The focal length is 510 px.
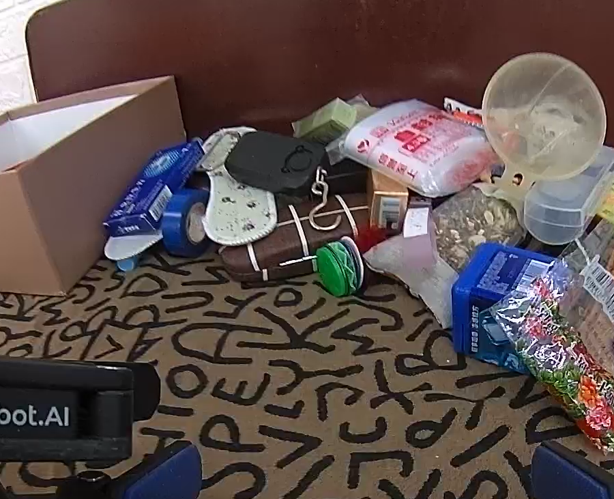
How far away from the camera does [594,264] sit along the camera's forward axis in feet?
0.869

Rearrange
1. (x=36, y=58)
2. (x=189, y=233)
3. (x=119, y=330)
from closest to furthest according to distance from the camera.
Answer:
(x=119, y=330) < (x=189, y=233) < (x=36, y=58)

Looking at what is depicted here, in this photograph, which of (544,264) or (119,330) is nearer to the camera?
(544,264)

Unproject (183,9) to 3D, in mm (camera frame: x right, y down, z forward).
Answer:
(-142, -270, 514)

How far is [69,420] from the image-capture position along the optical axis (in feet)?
0.303

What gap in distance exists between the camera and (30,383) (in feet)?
0.284

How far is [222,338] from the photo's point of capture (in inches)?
13.23

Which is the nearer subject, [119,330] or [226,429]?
[226,429]

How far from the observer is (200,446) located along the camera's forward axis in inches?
10.16

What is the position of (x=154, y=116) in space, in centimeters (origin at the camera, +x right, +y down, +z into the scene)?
(-16.5, -14.5, 51.9)

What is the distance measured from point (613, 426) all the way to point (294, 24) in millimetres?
462

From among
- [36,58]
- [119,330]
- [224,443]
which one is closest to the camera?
[224,443]

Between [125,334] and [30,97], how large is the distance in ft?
1.587

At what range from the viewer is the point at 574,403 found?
217mm

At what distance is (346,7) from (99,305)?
360mm

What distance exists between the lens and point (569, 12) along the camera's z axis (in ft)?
1.346

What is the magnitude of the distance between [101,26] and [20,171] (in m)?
0.293

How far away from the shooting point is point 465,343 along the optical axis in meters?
0.287

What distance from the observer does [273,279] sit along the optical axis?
38.6 cm

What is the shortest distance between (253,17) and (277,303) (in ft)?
1.054

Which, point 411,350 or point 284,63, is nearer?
point 411,350

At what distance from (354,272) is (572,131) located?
184 millimetres

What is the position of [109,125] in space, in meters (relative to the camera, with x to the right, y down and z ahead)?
(-0.187, -0.120, 0.447)
